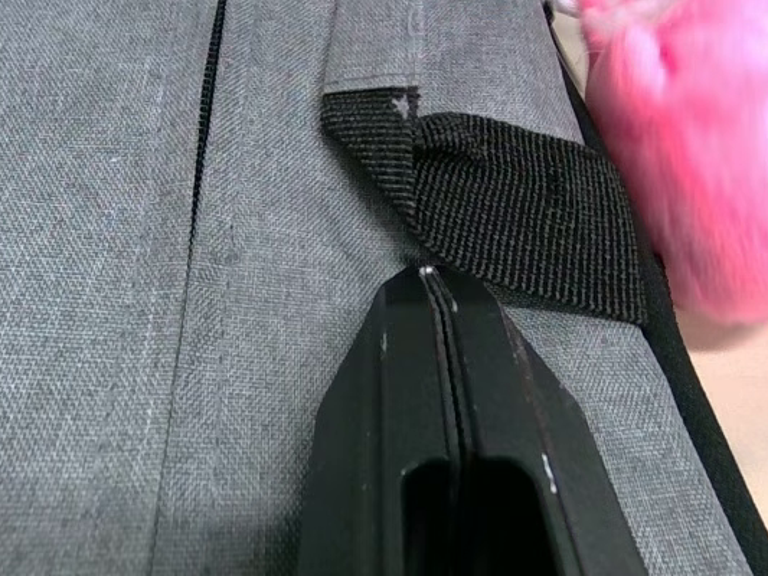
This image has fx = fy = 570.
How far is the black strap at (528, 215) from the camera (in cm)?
10.5
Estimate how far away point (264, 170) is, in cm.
10.2
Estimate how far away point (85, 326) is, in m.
0.079
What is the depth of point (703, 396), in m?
0.098
